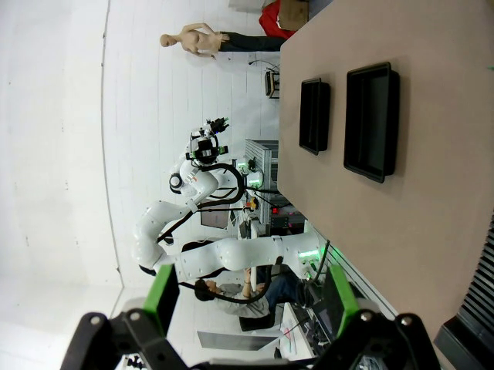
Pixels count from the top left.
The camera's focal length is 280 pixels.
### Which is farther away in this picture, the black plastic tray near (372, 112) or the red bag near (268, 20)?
The red bag.

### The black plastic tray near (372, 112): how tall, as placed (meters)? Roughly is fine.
Approximately 0.03 m.

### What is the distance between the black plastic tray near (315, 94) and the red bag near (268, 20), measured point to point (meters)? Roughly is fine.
Approximately 2.80 m.

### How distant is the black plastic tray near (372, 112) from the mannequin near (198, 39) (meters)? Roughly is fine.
Approximately 3.06 m.

